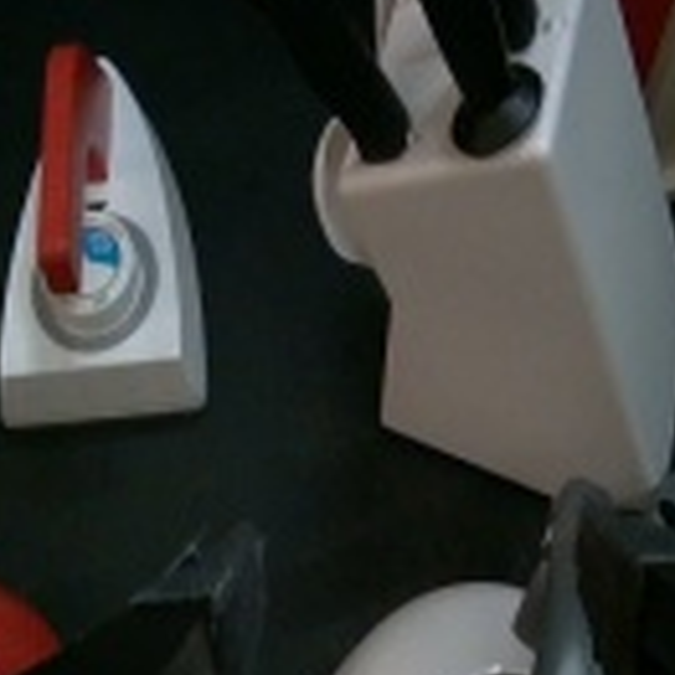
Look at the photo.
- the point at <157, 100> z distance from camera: 41 cm.
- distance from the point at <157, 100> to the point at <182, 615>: 33 cm.
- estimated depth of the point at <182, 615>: 11 cm.
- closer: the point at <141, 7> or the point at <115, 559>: The point at <115, 559>.
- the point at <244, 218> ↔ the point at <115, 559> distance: 13 cm.
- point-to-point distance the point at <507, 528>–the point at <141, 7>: 28 cm.
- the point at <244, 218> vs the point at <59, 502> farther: The point at <244, 218>.
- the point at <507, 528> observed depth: 31 cm.
